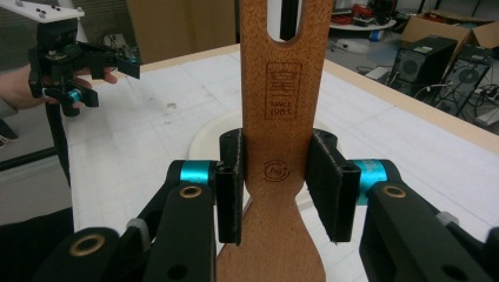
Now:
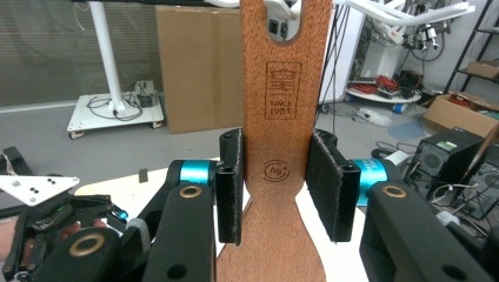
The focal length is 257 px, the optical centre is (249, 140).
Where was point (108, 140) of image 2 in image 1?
hidden
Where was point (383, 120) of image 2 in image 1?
[361, 48]
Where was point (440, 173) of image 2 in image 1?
[418, 77]
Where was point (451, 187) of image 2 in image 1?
[429, 88]
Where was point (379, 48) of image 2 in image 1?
out of view
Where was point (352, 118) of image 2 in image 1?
[331, 49]
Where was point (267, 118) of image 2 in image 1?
moved
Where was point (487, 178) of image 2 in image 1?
[461, 74]
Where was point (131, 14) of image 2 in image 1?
out of view
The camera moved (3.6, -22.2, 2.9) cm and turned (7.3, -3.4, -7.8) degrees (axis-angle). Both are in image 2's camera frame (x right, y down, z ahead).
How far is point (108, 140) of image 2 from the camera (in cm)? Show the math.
In image 1: hidden, so can't triangulate
Depth ~ 186.3 cm
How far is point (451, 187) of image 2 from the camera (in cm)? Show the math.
In image 1: (429, 88)
Lens distortion: small
Without the rotation = (429, 88) rotated by (-7.3, 3.4, 7.8) degrees = (454, 146)
Disparity in y = 146 - 187 = -41 px
Pixels from centre = 146 - 140 = 6 px
Depth = (focal length * move down - pixels from centre * move ahead) / disparity = (257 * (-22.2) - 6 * 2.9) / (-41) = (-5705.4 - 17.4) / (-41) = -5722.8 / (-41) = 139.6 cm
